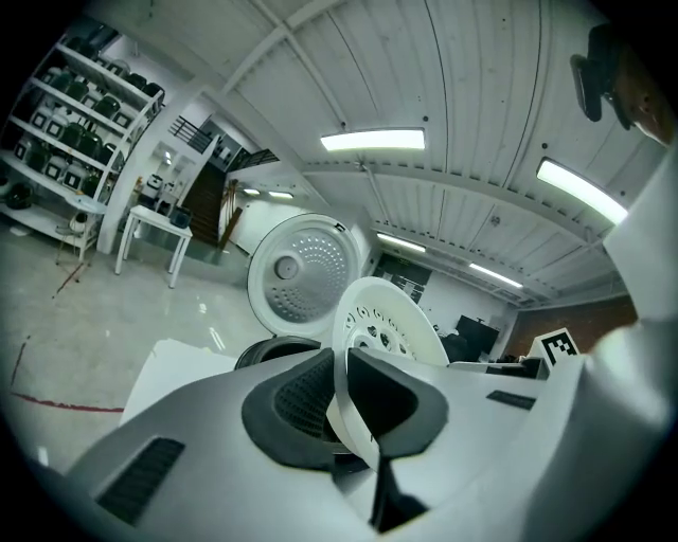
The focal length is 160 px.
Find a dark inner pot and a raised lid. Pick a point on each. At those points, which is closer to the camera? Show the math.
Dark inner pot: pixel (274, 350), depth ≈ 26.1 cm
Raised lid: pixel (308, 276), depth ≈ 32.8 cm
Compare the depths: 26.1 < 32.8
Closer to the camera: dark inner pot
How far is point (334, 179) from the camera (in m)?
3.019
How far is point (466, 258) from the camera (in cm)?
294.8
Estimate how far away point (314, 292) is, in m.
0.346
